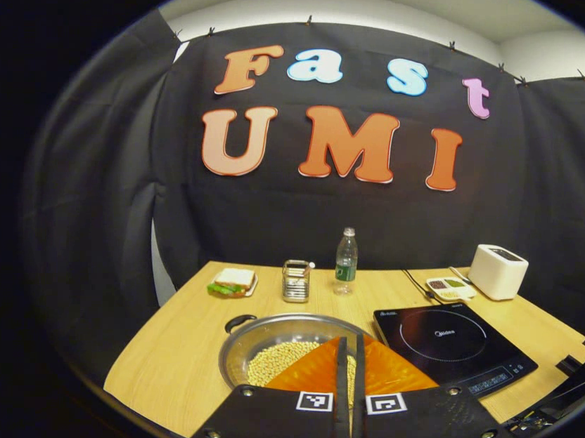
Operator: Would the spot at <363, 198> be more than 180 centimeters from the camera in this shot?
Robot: nope
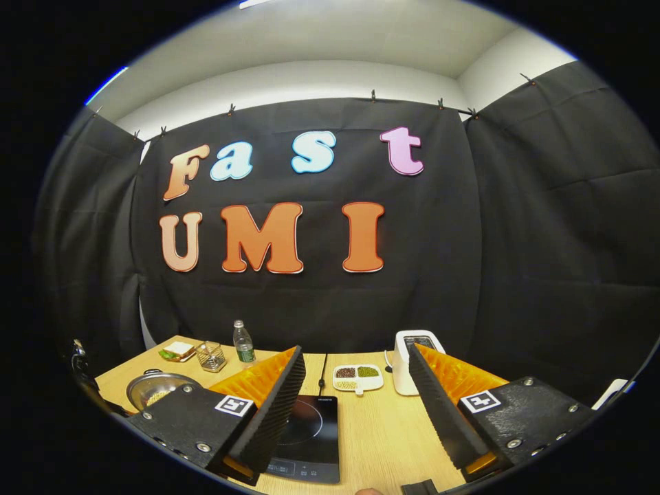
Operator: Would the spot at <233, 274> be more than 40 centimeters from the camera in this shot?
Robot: yep
